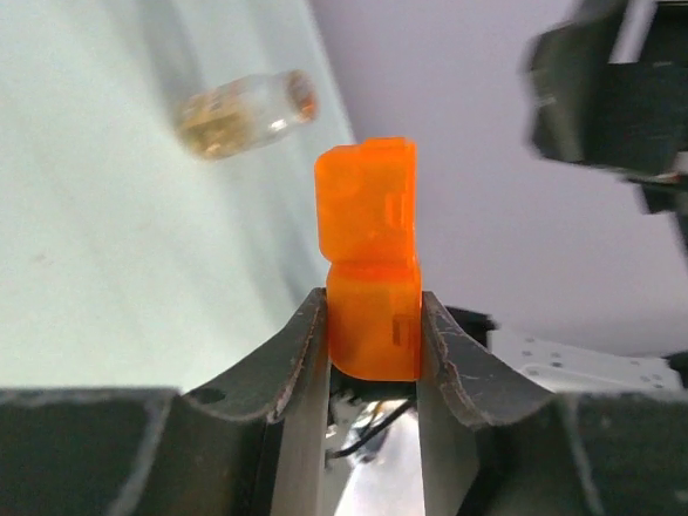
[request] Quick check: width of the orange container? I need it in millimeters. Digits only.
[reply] 20
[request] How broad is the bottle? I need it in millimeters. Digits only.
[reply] 48
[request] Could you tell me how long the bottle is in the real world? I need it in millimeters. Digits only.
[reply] 104
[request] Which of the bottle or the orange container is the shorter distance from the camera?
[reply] orange container
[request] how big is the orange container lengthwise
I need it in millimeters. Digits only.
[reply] 57
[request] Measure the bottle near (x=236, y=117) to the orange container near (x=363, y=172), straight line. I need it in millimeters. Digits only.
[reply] 267
